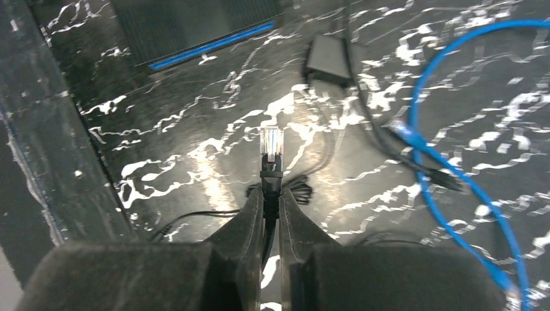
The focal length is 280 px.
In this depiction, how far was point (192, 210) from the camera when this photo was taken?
279 millimetres

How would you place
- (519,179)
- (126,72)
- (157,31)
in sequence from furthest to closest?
(519,179), (126,72), (157,31)

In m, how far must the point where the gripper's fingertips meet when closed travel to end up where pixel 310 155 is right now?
0.139

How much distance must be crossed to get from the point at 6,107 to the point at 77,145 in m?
0.074

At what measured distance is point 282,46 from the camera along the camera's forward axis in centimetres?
27.2

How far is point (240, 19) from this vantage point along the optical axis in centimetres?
24.4

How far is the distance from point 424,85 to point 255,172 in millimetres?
191

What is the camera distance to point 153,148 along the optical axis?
0.274 meters

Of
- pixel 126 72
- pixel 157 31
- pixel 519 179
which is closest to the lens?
pixel 157 31

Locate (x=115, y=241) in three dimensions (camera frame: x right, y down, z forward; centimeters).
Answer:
(-16.1, 8.3, 28.0)

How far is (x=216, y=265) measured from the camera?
3.7 centimetres

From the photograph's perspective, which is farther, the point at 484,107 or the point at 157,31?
the point at 484,107

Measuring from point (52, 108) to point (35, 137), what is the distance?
0.110 feet

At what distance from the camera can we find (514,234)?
29.3cm

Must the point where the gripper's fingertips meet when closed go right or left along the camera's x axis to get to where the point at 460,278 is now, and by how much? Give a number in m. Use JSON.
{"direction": "right", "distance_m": 0.028}

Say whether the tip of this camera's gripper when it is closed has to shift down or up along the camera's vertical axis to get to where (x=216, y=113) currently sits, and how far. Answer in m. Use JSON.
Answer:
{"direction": "up", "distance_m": 0.062}

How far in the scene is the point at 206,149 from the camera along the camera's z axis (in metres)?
0.276

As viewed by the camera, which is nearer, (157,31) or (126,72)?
(157,31)

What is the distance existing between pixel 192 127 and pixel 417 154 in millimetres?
225

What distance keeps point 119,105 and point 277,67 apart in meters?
0.158

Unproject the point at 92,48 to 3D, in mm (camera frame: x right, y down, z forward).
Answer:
(-175, -105, 265)

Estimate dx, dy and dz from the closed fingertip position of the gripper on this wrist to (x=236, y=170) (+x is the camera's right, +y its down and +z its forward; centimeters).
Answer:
(-3.1, -0.6, 12.9)

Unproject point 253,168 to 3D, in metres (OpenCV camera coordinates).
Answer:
(-0.022, 0.010, 0.278)

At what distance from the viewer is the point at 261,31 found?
10.39 inches

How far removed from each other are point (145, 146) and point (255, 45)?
0.145 metres

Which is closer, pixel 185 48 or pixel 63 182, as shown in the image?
pixel 185 48

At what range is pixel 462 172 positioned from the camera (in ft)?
0.941
